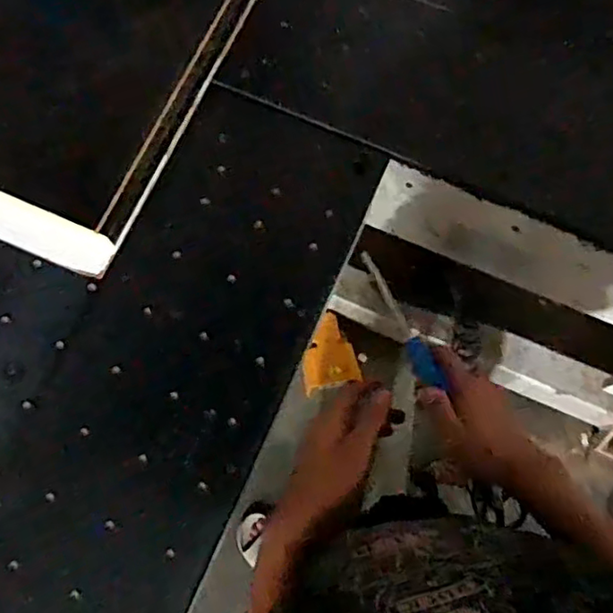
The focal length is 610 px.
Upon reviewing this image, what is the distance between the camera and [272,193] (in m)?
0.805

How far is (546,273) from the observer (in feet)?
3.189

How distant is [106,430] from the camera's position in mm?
710

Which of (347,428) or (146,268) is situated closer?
(347,428)

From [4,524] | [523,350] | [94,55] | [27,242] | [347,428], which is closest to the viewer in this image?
[347,428]

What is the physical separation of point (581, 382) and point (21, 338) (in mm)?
1323

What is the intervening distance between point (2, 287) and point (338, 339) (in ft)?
3.278

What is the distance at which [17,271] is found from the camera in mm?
755

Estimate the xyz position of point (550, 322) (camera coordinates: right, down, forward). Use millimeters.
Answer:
(603, 40, 1507)

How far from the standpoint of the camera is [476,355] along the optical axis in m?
1.573

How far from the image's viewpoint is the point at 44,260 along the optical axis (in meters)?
0.760

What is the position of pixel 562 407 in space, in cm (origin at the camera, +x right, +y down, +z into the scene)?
(67.0, 26.5, 158.9)

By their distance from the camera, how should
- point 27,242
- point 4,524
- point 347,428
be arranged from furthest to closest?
point 27,242
point 4,524
point 347,428

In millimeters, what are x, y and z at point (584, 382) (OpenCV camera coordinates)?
(704, 193, 1536)

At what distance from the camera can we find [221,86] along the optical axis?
84.0cm

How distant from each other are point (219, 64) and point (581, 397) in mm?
1236

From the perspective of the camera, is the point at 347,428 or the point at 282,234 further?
the point at 282,234

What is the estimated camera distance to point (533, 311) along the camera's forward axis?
1.511 meters

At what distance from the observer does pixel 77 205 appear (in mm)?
945

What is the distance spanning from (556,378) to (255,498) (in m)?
1.116

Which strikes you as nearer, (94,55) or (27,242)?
(27,242)

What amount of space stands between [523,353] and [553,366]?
82 mm

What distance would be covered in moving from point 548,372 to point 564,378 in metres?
0.042
